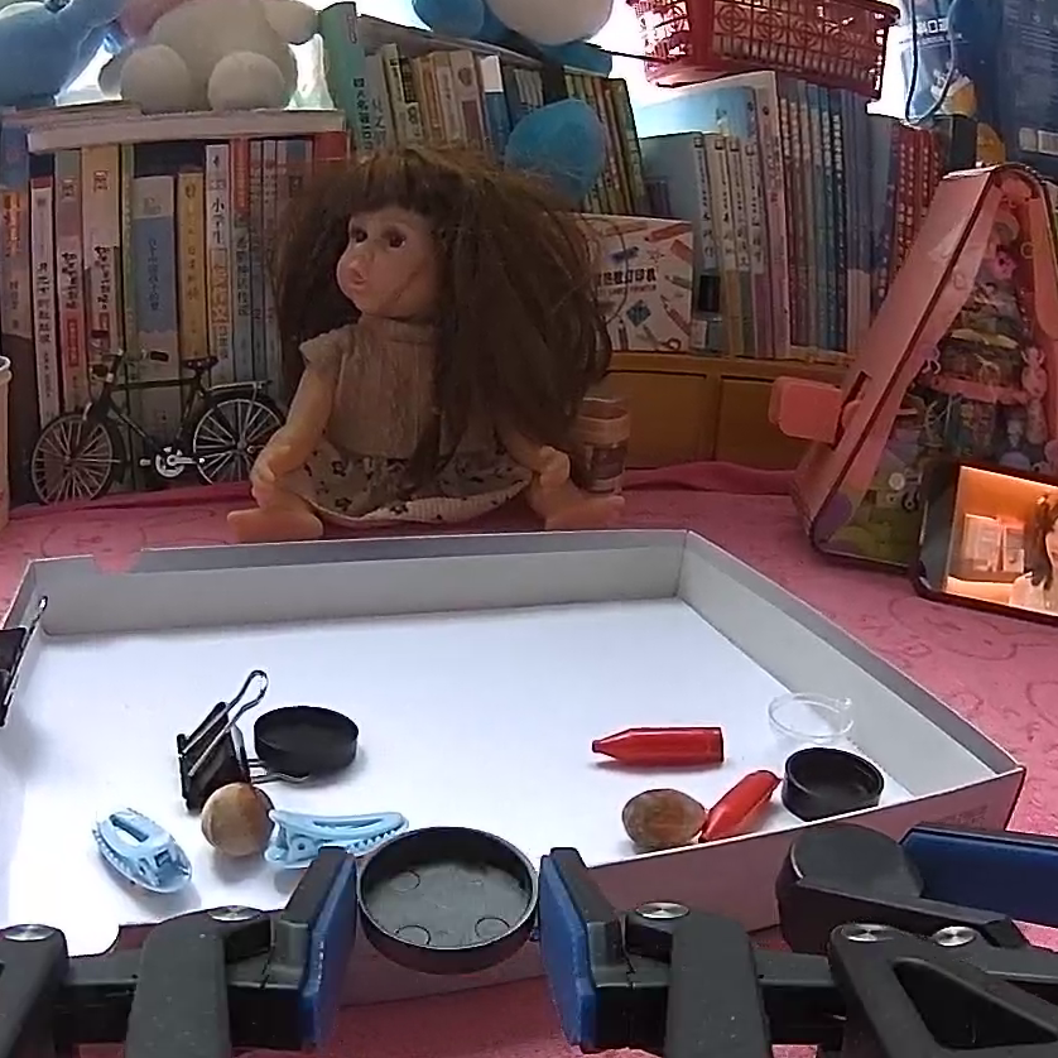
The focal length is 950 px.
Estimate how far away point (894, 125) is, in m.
0.63
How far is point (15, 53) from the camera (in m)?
0.48
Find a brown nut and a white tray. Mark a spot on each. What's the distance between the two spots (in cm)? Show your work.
Brown nut: pixel (659, 820), depth ≈ 25.9 cm
White tray: pixel (476, 660), depth ≈ 37.0 cm
Offset in the image plane ≈ 6.6 cm
Depth offset = 37.0 - 25.9 = 11.1 cm
Straight-line distance = √(offset in the image plane² + depth offset²) = √(6.6² + 11.1²) = 12.9 cm
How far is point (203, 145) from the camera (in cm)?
53.0
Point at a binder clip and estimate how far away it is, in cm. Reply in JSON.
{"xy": [0, 649], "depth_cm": 28.1}
